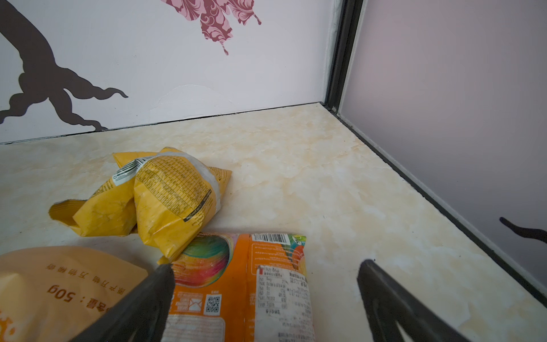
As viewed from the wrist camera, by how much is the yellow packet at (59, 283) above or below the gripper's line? 1.5 in down
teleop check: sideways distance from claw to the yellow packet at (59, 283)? 5.4 in left
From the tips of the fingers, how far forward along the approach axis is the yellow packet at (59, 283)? 0.8 in
